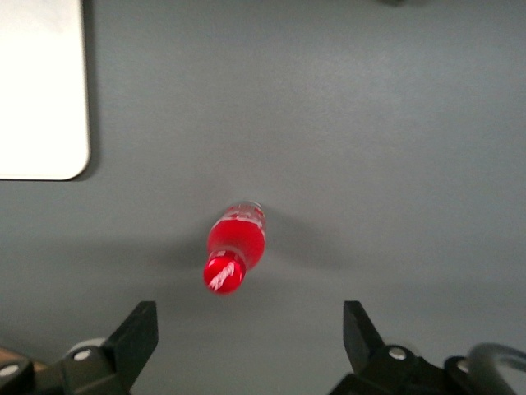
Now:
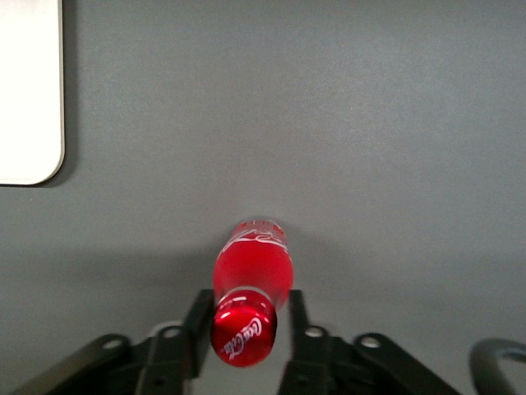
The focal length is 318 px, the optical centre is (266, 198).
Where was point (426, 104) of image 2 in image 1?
[377, 109]
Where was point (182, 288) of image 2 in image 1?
[185, 258]
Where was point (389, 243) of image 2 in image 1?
[348, 221]
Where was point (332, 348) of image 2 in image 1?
on the gripper
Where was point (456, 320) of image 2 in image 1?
[403, 281]
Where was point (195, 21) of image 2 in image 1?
[190, 45]
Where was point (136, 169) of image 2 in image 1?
[146, 166]
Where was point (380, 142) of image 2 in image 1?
[341, 141]
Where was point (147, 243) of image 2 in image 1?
[157, 224]
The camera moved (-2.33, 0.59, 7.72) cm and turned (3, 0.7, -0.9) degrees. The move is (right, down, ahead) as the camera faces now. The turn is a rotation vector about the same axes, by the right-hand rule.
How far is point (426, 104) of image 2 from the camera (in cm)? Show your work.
Same point in image 1: (377, 109)
Lens distortion: small
Corrected for the turn = (377, 109) rotated by (-3, -0.7, 0.9) degrees = (372, 129)
Parallax in x = 372 - 426 = -54 px
Pixels from centre = 372 - 266 = 106 px
Depth = (focal length * move right - pixels from centre * move ahead) / parallax = (318 * (-2.33) - 106 * 7.72) / (-54) = (-740.94 - 818.32) / (-54) = -1559.26 / (-54) = 28.9 cm
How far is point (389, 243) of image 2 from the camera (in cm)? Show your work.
Same point in image 1: (348, 221)
Lens distortion: small
Corrected for the turn = (348, 221) rotated by (-3, -0.7, 0.9) degrees = (344, 239)
Parallax in x = 344 - 389 = -45 px
Pixels from centre = 344 - 266 = 78 px
Depth = (focal length * move right - pixels from centre * move ahead) / parallax = (318 * (-2.33) - 78 * 7.72) / (-45) = (-740.94 - 602.16) / (-45) = -1343.1 / (-45) = 29.8 cm
